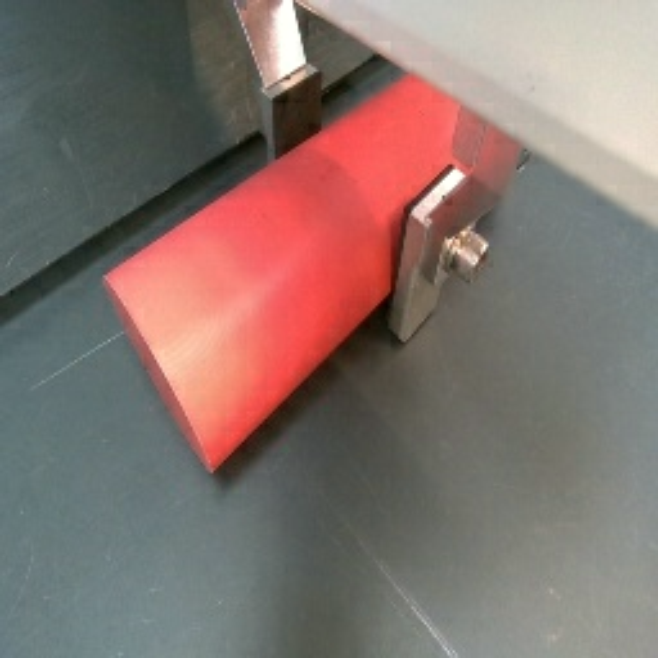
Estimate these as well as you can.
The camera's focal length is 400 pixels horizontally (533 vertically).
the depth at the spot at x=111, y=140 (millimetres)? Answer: The depth is 144 millimetres.
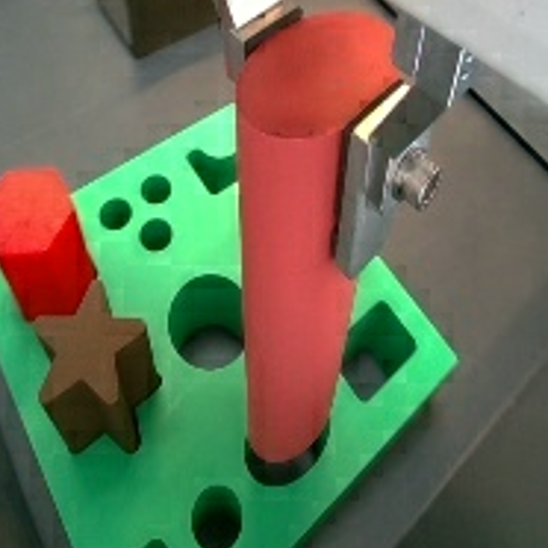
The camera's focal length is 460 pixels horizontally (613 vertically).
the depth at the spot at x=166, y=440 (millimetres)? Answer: The depth is 256 millimetres.
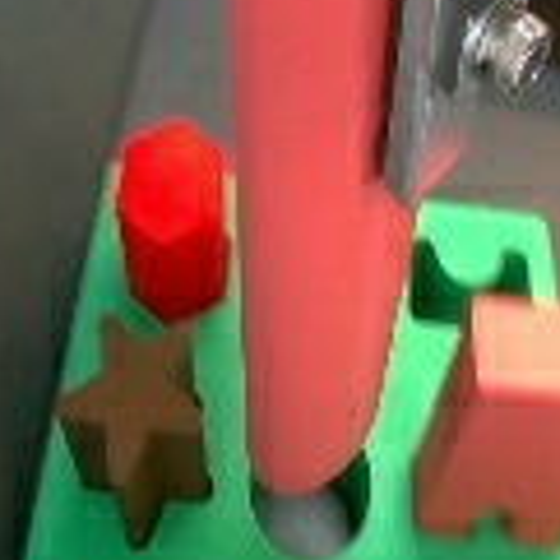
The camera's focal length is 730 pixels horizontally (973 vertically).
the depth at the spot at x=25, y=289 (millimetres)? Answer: The depth is 372 millimetres.
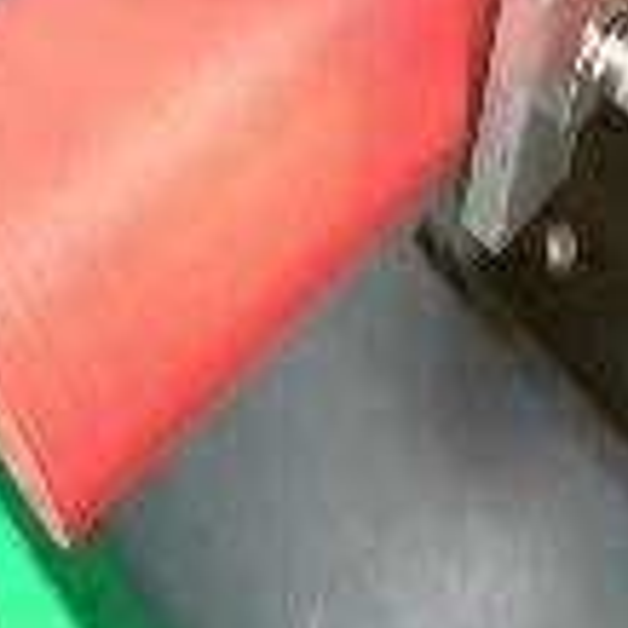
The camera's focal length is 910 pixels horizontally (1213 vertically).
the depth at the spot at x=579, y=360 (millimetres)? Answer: The depth is 298 millimetres.
